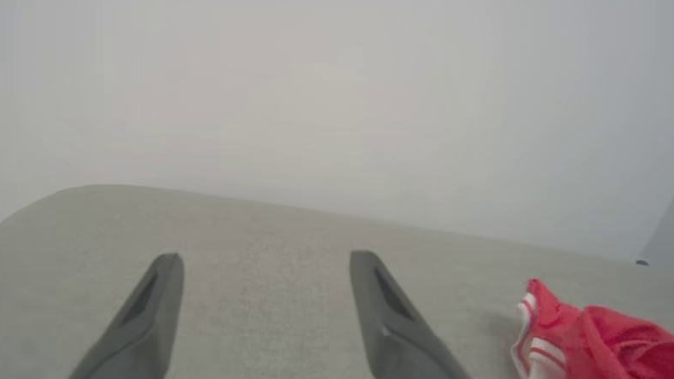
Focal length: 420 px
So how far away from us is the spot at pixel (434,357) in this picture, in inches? 3.1 in
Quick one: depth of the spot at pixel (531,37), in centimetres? 61.0 cm
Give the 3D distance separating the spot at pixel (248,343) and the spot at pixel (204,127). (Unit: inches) 17.0 in
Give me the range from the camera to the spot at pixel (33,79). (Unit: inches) 22.8 in
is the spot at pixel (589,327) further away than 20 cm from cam Yes
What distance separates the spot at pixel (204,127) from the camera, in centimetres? 63.5 cm
